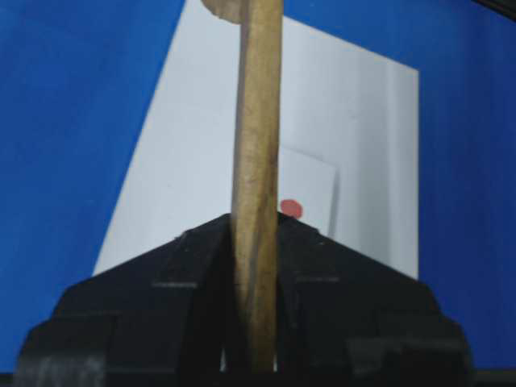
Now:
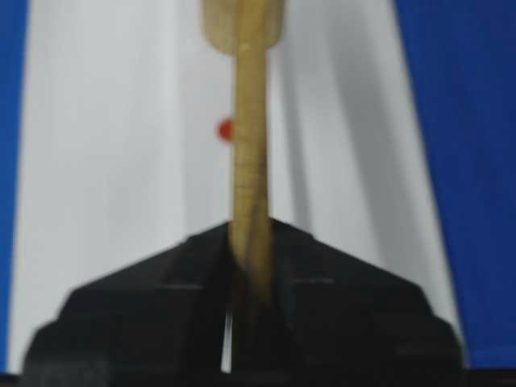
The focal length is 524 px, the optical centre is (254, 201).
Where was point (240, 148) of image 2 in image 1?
moved
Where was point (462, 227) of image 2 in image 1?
out of view
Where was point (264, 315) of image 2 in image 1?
moved
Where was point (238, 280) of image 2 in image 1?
moved
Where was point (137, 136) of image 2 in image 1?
hidden
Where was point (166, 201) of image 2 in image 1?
hidden
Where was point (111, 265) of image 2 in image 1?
hidden
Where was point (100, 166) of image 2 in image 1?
hidden
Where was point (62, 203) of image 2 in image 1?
hidden
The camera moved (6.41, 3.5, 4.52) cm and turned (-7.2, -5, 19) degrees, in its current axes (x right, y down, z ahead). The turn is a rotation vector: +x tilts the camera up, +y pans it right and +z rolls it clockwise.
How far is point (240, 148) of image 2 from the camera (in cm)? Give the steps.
Match in image 1: it moved, so can't triangulate
Depth ≈ 13.2 cm
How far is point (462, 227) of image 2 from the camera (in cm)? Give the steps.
Match in image 1: out of view, so can't triangulate
Depth ≈ 29.4 cm
